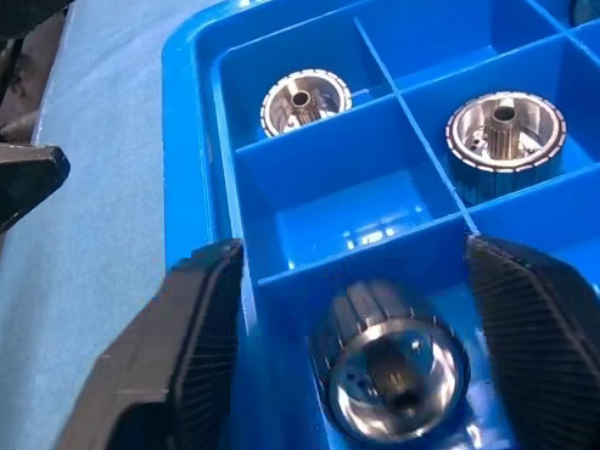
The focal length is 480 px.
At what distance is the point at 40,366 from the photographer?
7.21 inches

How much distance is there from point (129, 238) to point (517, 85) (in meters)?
0.161

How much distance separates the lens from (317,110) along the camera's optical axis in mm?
175

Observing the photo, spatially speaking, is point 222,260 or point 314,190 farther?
point 314,190

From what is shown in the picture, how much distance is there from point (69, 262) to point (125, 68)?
14.1 centimetres

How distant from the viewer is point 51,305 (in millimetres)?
198

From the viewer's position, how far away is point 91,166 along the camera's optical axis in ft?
0.794

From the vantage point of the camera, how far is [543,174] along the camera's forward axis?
5.47 inches

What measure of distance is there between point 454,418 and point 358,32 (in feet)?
0.432

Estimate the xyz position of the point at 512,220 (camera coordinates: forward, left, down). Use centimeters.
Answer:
(12.4, -5.5, -0.1)

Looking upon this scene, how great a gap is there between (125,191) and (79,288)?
4.9 cm

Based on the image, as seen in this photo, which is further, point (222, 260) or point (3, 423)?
point (3, 423)

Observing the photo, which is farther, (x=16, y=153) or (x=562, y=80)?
(x=562, y=80)

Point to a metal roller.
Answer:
(392,364)

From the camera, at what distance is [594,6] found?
0.534ft

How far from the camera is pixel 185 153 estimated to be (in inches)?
5.36

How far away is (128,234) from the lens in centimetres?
20.8

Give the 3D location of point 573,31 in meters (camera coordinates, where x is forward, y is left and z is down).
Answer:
(0.144, -0.084, -0.060)
